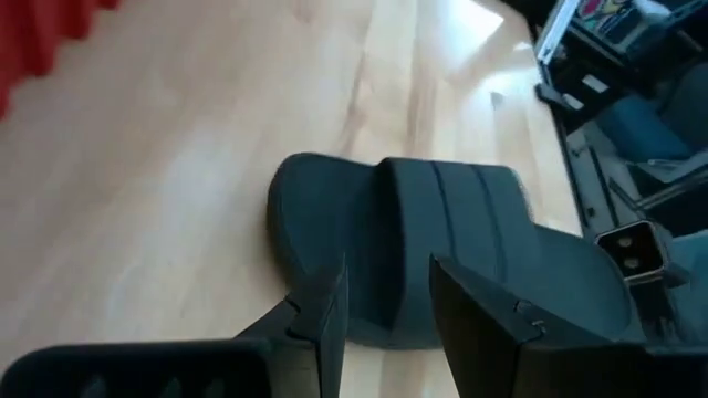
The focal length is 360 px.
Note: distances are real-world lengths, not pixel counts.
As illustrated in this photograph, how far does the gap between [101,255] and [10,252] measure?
2.8 cm

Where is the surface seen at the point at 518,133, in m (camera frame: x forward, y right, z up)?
(0.366, 0.165, 0.071)

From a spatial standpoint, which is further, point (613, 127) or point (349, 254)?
point (613, 127)

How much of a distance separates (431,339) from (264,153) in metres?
0.135

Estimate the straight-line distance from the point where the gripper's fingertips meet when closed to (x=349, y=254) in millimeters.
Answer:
65

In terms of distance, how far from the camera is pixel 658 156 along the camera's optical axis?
4.371 feet

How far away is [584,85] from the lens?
0.618m

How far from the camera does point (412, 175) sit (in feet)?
0.574

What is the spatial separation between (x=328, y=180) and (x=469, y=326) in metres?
0.129

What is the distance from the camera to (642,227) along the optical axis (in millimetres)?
264

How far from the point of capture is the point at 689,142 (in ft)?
4.416

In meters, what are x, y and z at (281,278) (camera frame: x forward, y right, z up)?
(0.173, -0.036, -0.037)

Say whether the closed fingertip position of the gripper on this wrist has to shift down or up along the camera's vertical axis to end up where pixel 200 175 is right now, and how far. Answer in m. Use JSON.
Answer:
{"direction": "up", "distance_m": 0.033}

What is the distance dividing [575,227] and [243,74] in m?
0.300

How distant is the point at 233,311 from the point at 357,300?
5.5cm

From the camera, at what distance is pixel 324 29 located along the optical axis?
30.6cm

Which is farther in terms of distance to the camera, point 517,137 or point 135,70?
point 517,137

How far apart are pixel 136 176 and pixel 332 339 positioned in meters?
0.143

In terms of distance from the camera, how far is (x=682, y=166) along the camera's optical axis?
4.311 ft

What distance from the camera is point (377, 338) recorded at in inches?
6.37

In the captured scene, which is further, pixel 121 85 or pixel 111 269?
pixel 121 85

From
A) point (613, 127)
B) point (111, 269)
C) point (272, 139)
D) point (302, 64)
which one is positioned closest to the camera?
point (111, 269)

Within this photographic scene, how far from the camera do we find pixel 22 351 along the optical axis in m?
0.120

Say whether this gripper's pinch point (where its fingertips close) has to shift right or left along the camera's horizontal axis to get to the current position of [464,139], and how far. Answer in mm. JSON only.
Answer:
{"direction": "right", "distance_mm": 85}

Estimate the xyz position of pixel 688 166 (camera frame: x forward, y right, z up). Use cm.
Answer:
(131.0, 122.7, 13.3)

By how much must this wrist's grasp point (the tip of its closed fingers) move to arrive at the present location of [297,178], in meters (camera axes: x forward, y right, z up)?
(0.076, -0.041, 0.031)

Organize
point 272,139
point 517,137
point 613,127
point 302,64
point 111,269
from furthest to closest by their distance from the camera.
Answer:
point 613,127, point 517,137, point 302,64, point 272,139, point 111,269
